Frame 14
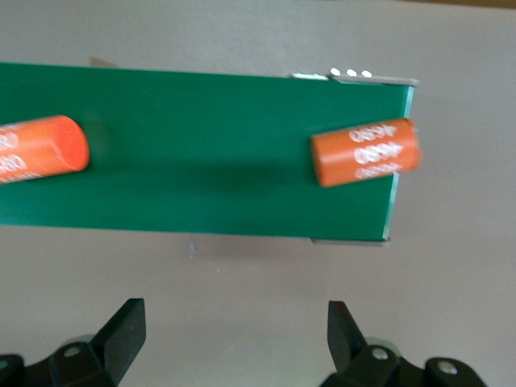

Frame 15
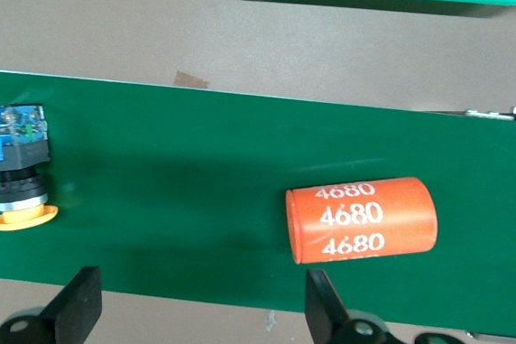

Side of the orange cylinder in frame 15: right.
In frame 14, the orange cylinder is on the right.
